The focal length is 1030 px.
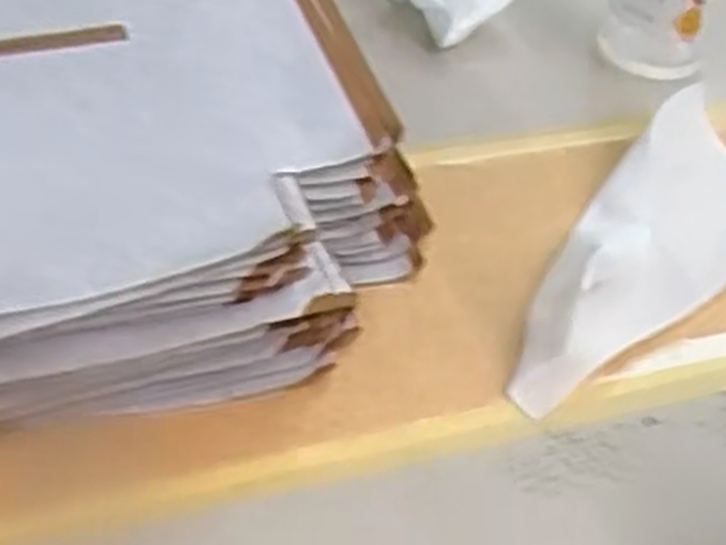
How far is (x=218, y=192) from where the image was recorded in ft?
1.367

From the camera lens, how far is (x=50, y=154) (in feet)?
1.417

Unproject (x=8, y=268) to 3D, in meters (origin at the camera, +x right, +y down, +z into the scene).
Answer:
(-0.128, -0.002, 0.383)

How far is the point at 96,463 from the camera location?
39.7cm

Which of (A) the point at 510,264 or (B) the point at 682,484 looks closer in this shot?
(B) the point at 682,484

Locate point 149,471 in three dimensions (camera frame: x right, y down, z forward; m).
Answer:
(-0.079, 0.074, 0.396)

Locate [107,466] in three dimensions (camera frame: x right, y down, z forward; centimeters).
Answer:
(-9.5, 7.2, 39.6)

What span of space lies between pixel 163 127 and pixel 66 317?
10.6 centimetres

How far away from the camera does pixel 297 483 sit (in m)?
0.396

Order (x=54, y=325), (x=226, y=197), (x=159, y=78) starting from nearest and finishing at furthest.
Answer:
(x=54, y=325), (x=226, y=197), (x=159, y=78)

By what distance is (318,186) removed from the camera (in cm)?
43.5

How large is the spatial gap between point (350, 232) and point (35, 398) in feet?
0.483

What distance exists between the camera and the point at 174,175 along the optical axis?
42.5 cm

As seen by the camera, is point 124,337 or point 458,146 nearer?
point 124,337

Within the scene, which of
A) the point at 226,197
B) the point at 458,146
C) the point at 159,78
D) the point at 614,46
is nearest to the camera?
the point at 226,197

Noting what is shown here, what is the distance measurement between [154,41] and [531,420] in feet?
0.821

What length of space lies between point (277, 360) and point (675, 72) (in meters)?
0.324

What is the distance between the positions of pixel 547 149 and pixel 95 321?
0.270 m

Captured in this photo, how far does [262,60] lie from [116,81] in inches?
2.72

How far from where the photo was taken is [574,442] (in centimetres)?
41.2

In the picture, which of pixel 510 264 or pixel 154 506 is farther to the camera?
pixel 510 264

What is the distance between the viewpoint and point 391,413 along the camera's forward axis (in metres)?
0.418

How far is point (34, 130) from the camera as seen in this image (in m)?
0.443
